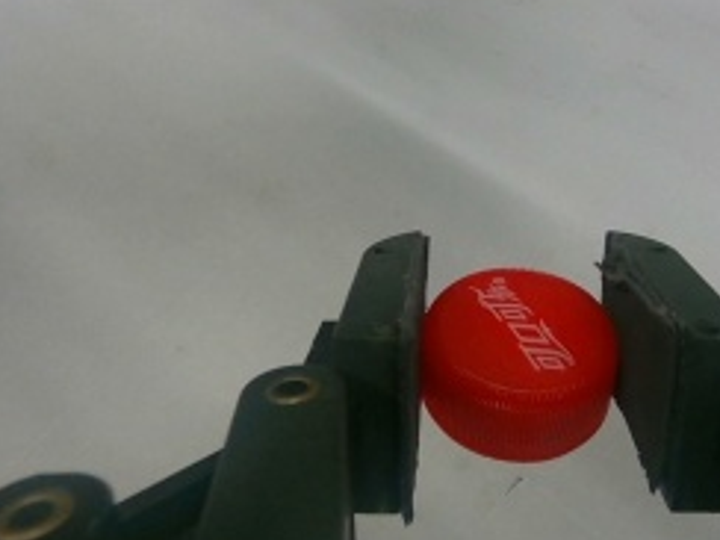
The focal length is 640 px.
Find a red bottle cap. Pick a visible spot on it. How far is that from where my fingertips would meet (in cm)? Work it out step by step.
Where the fingertips would meet: pixel (509, 284), depth ≈ 11.2 cm
Red bottle cap: pixel (520, 364), depth ≈ 8.6 cm
Ahead = object depth - fingertip depth = 8.6 - 11.2 = -2.6 cm
Right of the fingertips ≈ -0.1 cm
Down from the fingertips ≈ 0.9 cm
Distance = √(ahead² + right² + down²) = √((-2.6)² + (-0.1)² + 0.9²) = 2.8 cm
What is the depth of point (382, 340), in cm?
7.4
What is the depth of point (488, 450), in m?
0.087
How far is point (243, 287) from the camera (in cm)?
21.0
